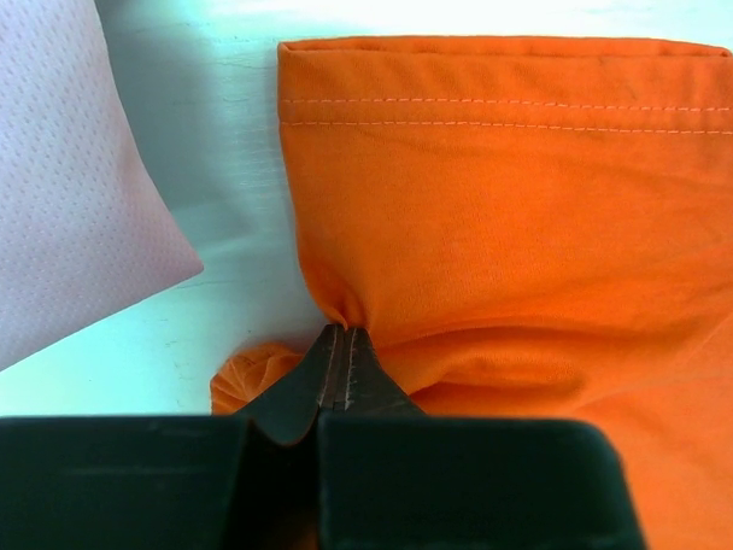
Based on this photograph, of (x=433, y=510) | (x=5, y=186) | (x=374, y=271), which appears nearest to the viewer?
(x=433, y=510)

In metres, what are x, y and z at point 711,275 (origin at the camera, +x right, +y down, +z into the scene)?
(0.115, 0.000, 0.156)

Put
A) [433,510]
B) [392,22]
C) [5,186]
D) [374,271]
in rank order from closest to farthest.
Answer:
[433,510] < [5,186] < [392,22] < [374,271]

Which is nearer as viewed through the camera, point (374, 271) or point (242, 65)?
point (242, 65)

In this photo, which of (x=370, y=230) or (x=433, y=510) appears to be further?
(x=370, y=230)

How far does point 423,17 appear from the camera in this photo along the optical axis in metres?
0.12

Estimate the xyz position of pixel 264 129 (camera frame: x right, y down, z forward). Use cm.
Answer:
(-2.9, -4.1, 13.5)

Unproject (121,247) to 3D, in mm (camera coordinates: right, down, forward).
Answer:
(-49, -5, 94)

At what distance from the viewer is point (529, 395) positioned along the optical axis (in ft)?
0.54

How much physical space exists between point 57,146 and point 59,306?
0.104ft

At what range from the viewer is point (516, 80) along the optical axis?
0.13m

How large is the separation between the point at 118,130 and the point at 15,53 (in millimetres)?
18

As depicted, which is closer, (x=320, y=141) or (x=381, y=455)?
(x=381, y=455)

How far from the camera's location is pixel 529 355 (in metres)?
0.16

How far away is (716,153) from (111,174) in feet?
0.54

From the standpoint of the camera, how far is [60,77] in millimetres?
79

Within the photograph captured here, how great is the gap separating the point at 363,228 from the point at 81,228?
0.251 feet

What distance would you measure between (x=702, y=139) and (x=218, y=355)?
169mm

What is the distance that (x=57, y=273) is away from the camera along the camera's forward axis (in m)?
0.09

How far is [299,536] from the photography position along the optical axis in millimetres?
62

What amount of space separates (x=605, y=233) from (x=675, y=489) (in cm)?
12.6

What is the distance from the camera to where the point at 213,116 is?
0.13 meters

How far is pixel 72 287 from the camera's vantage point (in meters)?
0.09
